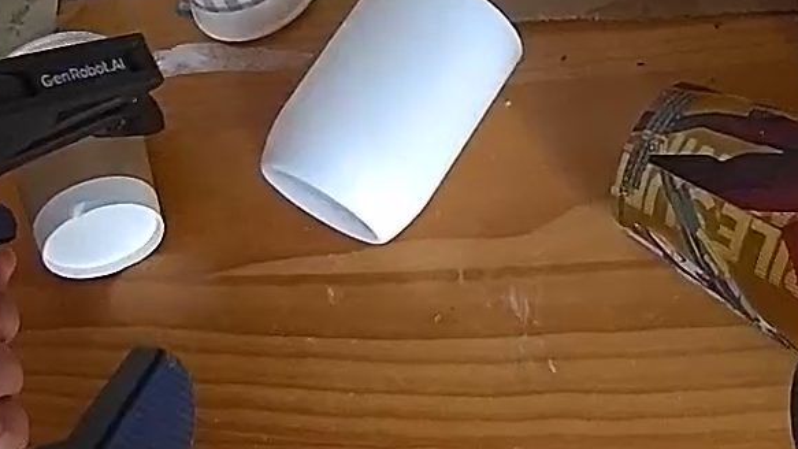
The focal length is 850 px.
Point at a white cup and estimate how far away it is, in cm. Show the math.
Pixel: (388, 104)
Edges: (320, 56), (462, 149)
Size in pixels = √((462 − 320)² + (149 − 56)²) = 170 px
Physical size ≈ 6.0 cm
Depth = focal length × physical size / size in pixels = 850 × 6.0 / 170 = 30.0 cm
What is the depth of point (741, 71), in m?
0.32
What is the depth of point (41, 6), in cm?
42.7
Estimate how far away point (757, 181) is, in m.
0.23
